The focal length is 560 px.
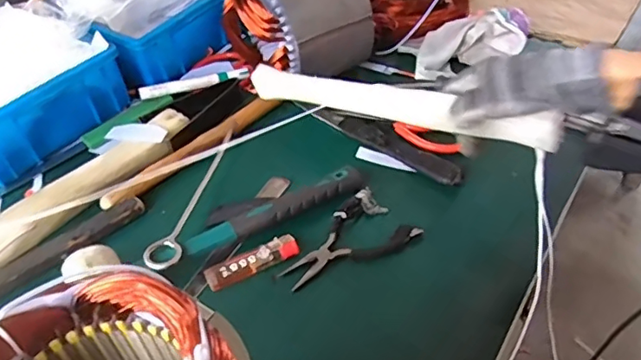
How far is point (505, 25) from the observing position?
71.6 cm

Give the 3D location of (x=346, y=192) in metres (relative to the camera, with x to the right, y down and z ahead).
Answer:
(0.026, 0.012, 0.551)

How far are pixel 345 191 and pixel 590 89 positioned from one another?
24.4 centimetres

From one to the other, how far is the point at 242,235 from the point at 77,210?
16.8cm

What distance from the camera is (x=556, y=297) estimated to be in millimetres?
1264

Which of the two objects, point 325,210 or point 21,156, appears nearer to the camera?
point 325,210

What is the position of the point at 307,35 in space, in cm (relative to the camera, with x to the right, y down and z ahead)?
(-1.4, -16.0, 61.5)

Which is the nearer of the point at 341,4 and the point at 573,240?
the point at 341,4

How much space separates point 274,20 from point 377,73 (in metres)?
0.167

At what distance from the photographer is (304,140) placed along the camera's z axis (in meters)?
0.625

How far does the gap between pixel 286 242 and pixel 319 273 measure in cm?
4.3

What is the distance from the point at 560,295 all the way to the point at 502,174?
0.829 meters

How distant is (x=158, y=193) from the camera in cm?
58.0

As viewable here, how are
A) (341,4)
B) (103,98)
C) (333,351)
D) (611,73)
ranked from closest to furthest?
(611,73) → (333,351) → (341,4) → (103,98)

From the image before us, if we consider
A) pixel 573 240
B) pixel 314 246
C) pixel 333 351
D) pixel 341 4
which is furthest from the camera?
pixel 573 240

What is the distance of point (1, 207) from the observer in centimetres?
59.9

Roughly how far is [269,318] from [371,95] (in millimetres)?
220

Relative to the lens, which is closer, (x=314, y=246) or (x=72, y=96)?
(x=314, y=246)

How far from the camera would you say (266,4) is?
2.015 ft

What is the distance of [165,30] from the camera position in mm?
689

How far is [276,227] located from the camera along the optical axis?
53.4cm

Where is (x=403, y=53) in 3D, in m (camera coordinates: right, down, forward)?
(0.107, -0.164, 0.720)

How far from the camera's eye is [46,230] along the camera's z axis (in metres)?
0.530
